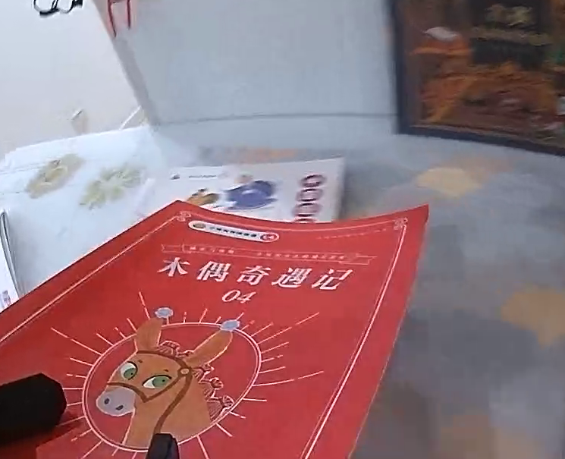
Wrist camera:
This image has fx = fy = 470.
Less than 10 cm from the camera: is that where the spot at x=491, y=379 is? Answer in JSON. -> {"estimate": false}
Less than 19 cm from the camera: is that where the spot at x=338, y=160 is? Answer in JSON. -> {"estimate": false}
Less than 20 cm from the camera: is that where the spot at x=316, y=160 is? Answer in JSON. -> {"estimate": false}
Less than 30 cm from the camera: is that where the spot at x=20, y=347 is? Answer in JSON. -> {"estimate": true}
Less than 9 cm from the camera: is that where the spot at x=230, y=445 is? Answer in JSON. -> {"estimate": false}
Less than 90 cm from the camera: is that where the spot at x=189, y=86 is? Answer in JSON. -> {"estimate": true}
